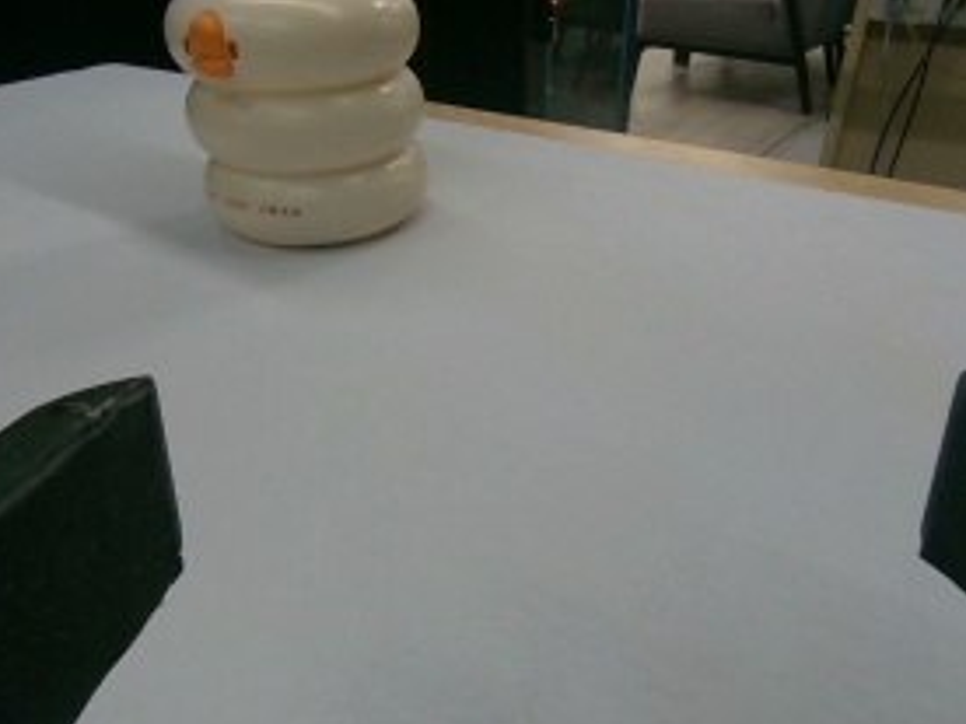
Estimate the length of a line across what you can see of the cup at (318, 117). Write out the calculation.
Actual span: about 9.6 cm
Edge pixels: (191, 124), (422, 113)
Span in pixels = sqrt((422 - 191)^2 + (124 - 113)^2) = 231 px
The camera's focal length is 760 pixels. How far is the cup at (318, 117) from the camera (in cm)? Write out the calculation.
Distance = focal length * actual span / span in pixels = 760 * 9.6 / 231 = 31.6 cm
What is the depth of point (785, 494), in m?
0.204
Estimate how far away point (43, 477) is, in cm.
6.5
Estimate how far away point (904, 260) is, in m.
0.324
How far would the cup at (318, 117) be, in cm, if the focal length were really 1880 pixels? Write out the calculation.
Distance = focal length * actual span / span in pixels = 1880 * 9.6 / 231 = 78.1 cm
